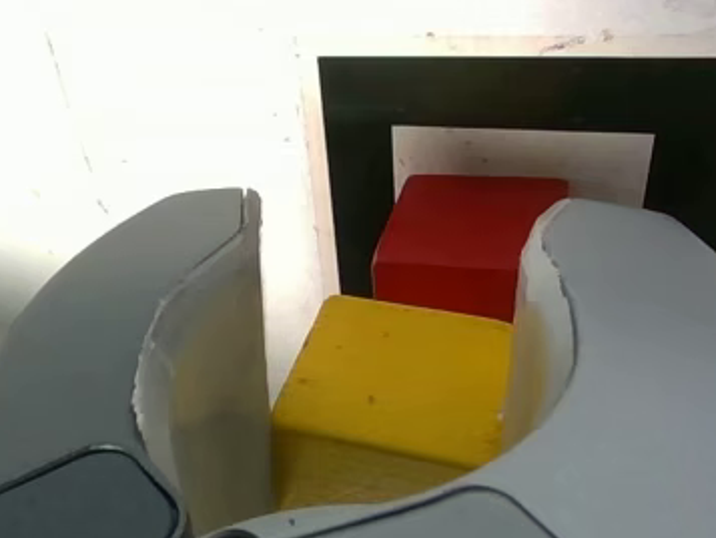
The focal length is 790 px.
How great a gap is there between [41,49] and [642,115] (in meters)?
0.160

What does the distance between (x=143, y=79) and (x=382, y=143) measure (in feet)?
0.226

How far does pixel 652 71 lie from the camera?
0.592 ft

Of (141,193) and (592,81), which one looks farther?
(141,193)

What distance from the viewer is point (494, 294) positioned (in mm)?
176

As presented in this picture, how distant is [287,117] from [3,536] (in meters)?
0.158

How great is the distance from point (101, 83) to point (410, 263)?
10.6 cm

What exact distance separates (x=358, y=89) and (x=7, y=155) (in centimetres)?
12.1

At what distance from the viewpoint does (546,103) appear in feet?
0.624

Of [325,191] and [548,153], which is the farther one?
[325,191]

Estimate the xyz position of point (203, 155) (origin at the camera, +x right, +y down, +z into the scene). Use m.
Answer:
(-0.045, -0.033, 0.222)

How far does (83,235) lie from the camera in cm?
25.3

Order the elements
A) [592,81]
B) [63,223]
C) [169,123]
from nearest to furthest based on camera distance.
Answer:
[592,81] → [169,123] → [63,223]

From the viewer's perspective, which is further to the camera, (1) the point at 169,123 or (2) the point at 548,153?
(1) the point at 169,123

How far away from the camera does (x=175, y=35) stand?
0.663ft

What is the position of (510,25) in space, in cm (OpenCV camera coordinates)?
(3.4, -5.5, 18.1)

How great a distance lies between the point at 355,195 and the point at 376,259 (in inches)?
1.67

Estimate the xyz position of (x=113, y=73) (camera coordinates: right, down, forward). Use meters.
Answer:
(-0.069, -0.055, 0.213)

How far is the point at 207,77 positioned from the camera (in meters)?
0.207

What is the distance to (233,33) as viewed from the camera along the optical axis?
198 millimetres

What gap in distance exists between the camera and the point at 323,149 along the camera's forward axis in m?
0.212

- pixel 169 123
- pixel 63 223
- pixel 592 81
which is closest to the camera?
pixel 592 81

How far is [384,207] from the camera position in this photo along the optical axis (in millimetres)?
218
